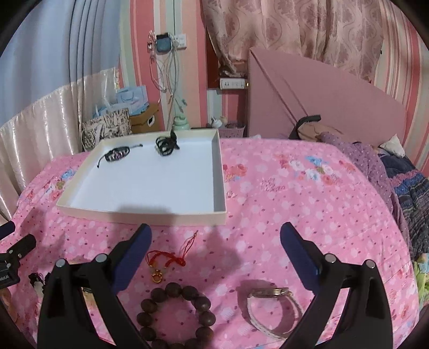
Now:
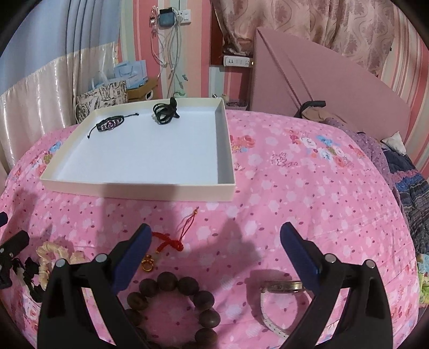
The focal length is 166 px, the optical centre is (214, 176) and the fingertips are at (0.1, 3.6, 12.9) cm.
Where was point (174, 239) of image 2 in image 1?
[178, 257]
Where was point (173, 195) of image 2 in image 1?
[176, 220]
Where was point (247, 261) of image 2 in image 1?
[238, 273]
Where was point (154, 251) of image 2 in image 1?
[162, 266]
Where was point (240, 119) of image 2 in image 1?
[234, 148]
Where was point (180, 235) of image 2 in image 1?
[182, 253]
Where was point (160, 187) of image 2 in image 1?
[165, 215]
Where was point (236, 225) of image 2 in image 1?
[229, 245]
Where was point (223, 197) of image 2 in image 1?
[218, 222]
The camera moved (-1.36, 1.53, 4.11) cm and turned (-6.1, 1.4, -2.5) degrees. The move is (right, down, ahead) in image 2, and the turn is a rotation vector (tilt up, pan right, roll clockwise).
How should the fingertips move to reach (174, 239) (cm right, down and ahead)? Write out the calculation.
In image 1: (178, 257)
Lens distortion: too large to triangulate
Depth ≈ 16.4 cm
Right of the camera ≈ -4.3 cm
Down from the camera ≈ 6.7 cm
From the fingertips = (right, down, depth) − fingertips = (-4.3, 6.7, 16.4) − (0.1, 3.6, 12.9) = (-4.4, 3.1, 3.5) cm
Between the fingers? no
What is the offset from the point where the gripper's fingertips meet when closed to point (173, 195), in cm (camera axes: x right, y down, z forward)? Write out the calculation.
In image 1: (176, 220)
Lens distortion: small
Without the rotation = (176, 220) rotated by (6.1, -1.4, 2.5) degrees = (171, 200)
Disparity in y = 200 − 195 = 5 px, too small to triangulate
Depth ≈ 18.8 cm
Right of the camera ≈ -4.8 cm
Down from the camera ≈ 2.2 cm
From the fingertips = (right, down, depth) − fingertips = (-4.8, 2.2, 18.8) − (0.1, 3.6, 12.9) = (-4.9, -1.4, 5.9) cm
Between the fingers? no
